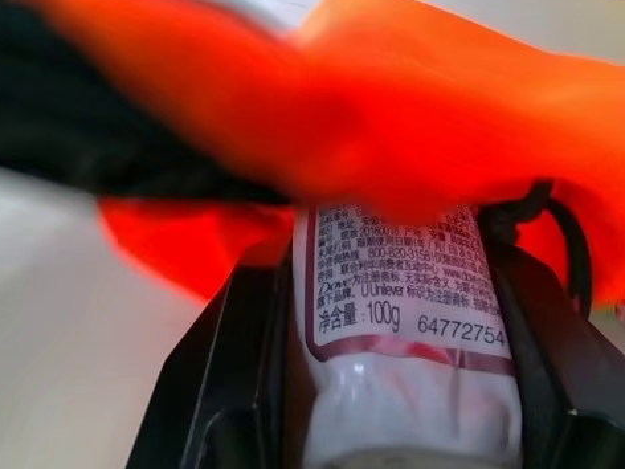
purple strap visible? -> No.
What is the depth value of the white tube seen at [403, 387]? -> 6 centimeters.
